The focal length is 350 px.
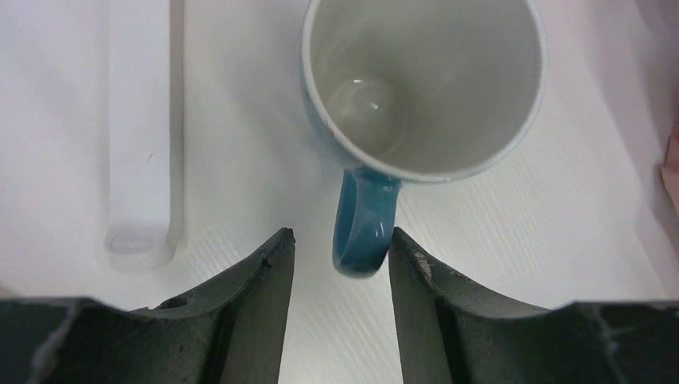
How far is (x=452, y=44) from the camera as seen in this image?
0.454 ft

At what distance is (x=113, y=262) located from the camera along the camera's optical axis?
6.48 inches

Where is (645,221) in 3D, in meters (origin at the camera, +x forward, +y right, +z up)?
(0.239, 0.210, -0.020)

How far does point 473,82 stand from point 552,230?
0.472 feet

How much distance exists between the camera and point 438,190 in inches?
8.45

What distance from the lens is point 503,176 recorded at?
0.222m

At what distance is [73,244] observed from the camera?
182mm

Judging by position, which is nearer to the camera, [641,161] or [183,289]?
[183,289]

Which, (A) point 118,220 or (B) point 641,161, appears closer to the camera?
(A) point 118,220

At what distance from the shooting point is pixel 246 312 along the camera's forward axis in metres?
0.074

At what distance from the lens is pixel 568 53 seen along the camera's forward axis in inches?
9.05

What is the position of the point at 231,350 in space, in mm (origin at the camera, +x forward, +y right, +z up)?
(65, -21, -30)

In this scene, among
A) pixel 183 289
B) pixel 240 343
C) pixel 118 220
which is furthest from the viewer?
pixel 183 289

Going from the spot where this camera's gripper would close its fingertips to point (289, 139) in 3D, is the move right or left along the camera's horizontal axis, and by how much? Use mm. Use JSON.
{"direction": "left", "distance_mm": 30}

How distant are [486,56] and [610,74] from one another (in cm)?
17.1

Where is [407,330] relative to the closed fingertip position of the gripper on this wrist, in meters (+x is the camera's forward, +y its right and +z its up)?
(-0.045, 0.021, -0.023)

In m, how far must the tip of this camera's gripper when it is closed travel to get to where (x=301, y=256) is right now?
0.060

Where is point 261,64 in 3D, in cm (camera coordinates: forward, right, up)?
(19.8, -4.8, 7.4)

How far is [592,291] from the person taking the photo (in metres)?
0.232

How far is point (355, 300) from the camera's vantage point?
0.676 ft

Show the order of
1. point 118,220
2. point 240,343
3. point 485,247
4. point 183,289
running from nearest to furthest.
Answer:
point 240,343 → point 118,220 → point 183,289 → point 485,247

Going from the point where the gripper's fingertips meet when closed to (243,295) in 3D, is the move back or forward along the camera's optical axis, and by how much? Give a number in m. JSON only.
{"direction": "back", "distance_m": 0.071}

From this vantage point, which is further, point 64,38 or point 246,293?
point 64,38

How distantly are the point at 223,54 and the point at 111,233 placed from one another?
11.2cm

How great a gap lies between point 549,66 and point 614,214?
0.111m

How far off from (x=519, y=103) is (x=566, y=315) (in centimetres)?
9.7

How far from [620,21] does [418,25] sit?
0.194m
